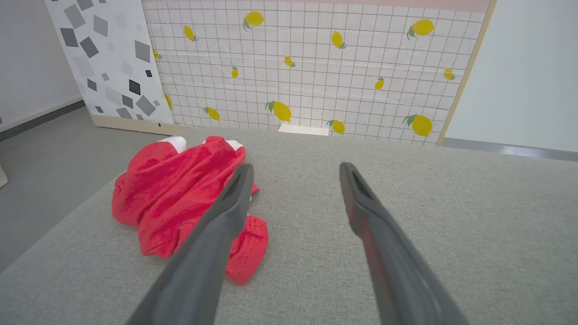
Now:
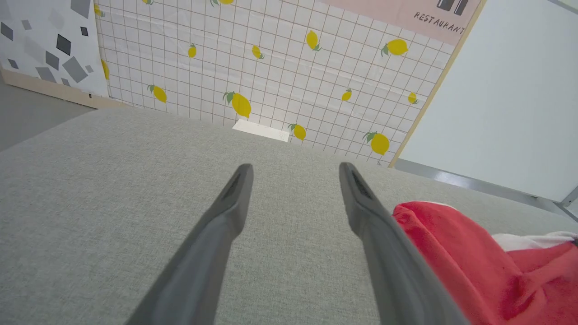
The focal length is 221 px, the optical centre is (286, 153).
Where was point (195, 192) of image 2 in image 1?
[262, 178]
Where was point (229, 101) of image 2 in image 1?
[271, 109]
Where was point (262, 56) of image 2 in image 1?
[294, 64]
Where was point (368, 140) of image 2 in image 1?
[409, 123]
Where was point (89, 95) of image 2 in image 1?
[159, 124]
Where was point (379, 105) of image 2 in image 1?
[414, 87]
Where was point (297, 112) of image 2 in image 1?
[333, 108]
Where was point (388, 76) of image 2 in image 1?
[419, 57]
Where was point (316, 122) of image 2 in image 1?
[353, 114]
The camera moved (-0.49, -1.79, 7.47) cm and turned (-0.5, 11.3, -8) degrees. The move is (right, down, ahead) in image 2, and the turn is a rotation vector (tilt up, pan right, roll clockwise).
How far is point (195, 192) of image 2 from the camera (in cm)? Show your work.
In image 1: (262, 178)
Lens distortion: small
Corrected for the turn = (262, 178) rotated by (0.5, -11.3, 8) degrees = (213, 170)
Shift in y = 170 - 192 = -22 px
Pixels from centre = 170 - 153 = 17 px
Depth = (focal length × move down - pixels from centre × move ahead) / shift = (221 × (-1.79) - 17 × 7.47) / (-22) = (-395.59 - 126.99) / (-22) = -522.58 / (-22) = 23.8 cm
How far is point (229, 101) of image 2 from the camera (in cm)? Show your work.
In image 1: (271, 109)
Lens distortion: small
Corrected for the turn = (271, 109) rotated by (0.5, -11.3, 8) degrees = (233, 101)
Shift in x = 233 - 229 = 4 px, too small to triangulate
Estimated depth ≈ 86.8 cm
